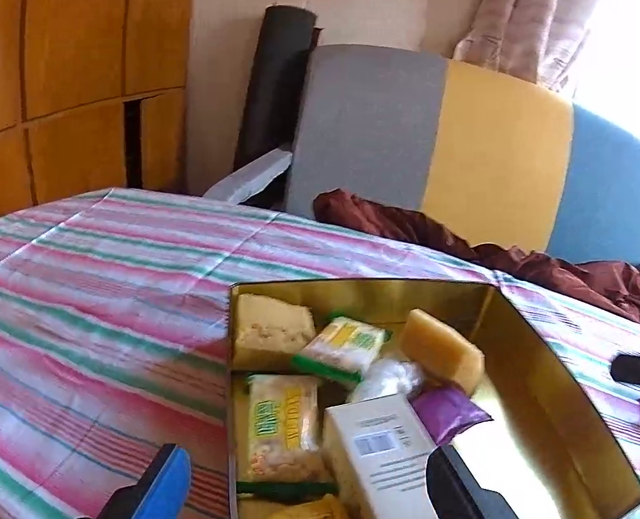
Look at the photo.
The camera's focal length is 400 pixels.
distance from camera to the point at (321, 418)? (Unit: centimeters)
That's 26.4 cm.
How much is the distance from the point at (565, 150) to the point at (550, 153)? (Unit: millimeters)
Looks like 51 mm.
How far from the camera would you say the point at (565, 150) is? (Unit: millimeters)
921 mm, roughly.
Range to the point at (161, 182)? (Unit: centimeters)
The camera is 127.3 cm from the point at (161, 182).
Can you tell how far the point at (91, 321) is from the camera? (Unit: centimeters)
34.8 cm from the camera.
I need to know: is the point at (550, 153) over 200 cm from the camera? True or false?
False.
